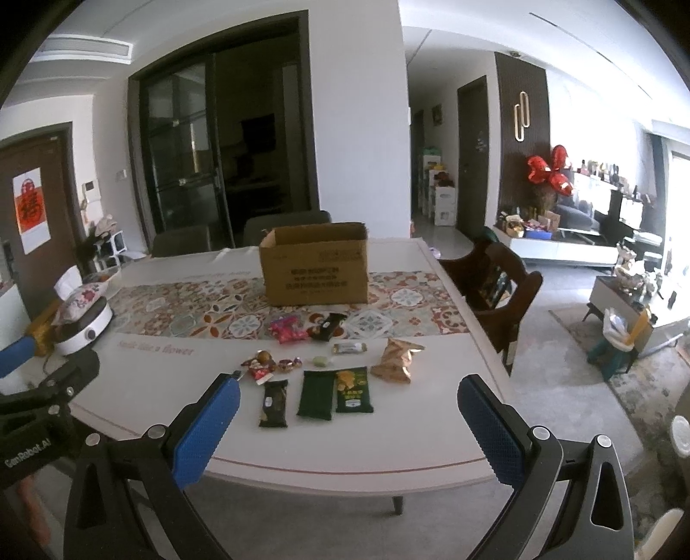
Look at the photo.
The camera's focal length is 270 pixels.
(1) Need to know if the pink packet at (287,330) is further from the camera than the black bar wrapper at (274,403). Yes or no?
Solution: Yes
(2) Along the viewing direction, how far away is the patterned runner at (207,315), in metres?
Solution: 0.585 m
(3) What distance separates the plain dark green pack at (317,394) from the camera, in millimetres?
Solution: 371 mm
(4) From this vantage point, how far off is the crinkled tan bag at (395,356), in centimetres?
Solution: 40.4 cm
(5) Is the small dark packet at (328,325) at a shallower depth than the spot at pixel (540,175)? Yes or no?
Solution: Yes
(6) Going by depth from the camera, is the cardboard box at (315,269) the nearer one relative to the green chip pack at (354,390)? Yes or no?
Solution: No
